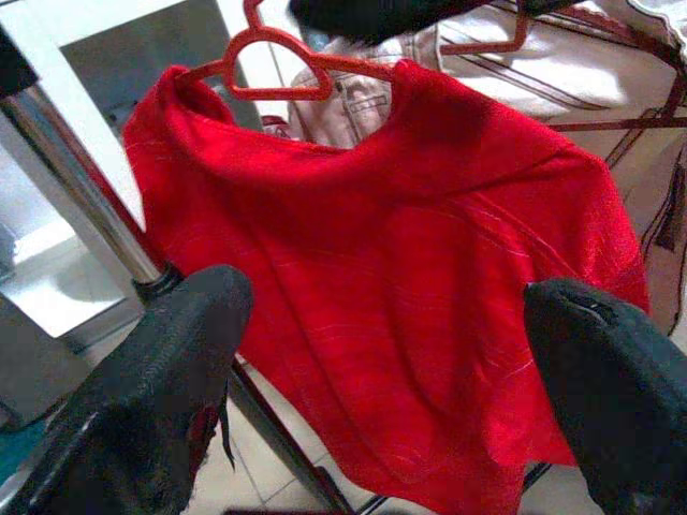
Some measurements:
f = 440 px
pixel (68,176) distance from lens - 19.6 centimetres
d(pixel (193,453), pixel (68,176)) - 17.5 centimetres
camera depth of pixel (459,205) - 23.8 centimetres
